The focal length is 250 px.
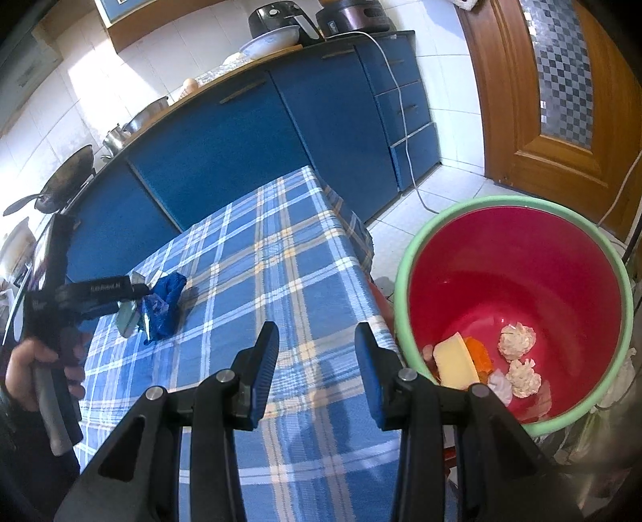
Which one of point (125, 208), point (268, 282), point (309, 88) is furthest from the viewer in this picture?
point (309, 88)

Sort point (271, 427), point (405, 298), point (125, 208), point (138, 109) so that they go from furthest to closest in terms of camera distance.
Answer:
point (138, 109) → point (125, 208) → point (405, 298) → point (271, 427)

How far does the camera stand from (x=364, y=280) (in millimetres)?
199

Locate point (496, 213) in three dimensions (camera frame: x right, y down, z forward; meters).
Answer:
(0.206, -0.060, 0.224)

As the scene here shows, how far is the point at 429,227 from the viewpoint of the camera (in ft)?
0.752

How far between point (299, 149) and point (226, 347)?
2.284ft

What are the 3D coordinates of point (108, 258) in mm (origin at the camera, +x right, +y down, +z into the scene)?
(-603, -19, 517)

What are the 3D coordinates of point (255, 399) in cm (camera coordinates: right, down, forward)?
(-2.1, 4.5, 7.2)

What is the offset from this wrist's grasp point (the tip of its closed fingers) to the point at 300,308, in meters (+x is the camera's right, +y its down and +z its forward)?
(-0.016, -0.001, 0.074)

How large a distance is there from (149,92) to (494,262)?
4.306 feet

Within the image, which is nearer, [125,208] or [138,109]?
[125,208]

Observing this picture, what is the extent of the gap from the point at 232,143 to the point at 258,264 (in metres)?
0.514

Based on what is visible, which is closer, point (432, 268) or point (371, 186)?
point (432, 268)

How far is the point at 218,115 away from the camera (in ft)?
1.788

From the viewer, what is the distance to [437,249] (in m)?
0.244

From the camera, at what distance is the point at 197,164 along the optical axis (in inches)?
22.76

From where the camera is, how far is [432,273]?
25.6cm

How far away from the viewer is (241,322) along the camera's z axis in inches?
8.61

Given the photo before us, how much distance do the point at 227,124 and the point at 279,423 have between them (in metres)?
0.697

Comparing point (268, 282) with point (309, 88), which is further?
point (309, 88)

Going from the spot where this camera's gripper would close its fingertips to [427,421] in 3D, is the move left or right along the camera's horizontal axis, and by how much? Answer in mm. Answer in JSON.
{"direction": "right", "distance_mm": 30}

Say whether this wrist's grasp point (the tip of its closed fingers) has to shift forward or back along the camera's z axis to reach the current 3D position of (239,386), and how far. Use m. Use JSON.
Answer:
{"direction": "back", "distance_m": 0.054}

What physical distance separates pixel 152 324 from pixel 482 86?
1249mm

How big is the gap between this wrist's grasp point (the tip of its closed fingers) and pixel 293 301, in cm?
8.5

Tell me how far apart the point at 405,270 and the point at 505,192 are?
3.694ft

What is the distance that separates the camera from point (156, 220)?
1.884 feet

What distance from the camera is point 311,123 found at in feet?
2.335
